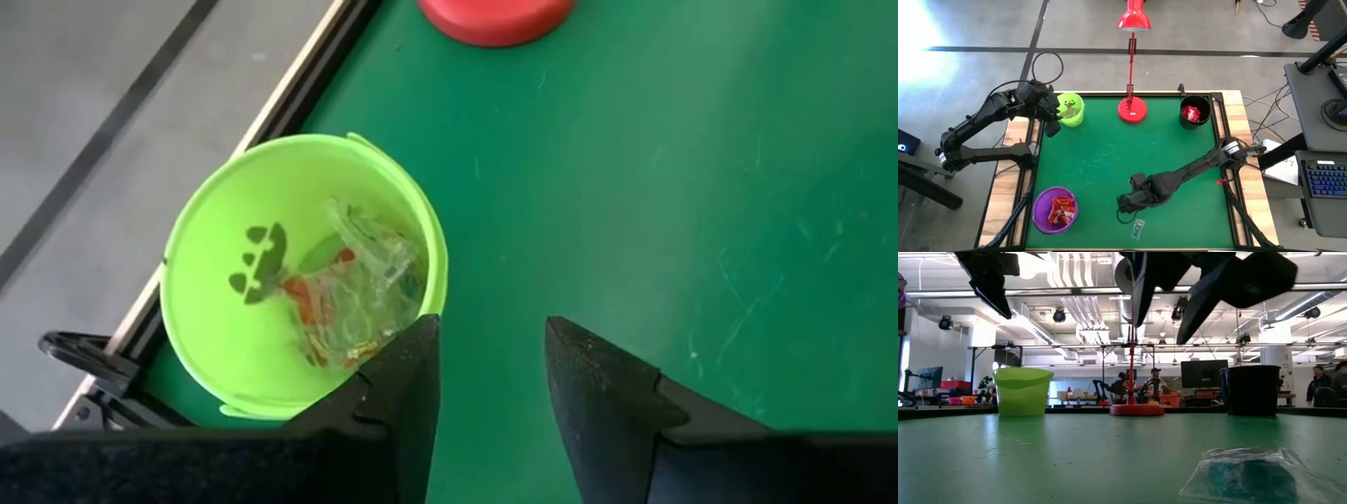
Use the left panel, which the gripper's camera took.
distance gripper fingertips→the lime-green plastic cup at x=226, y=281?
9.1 in
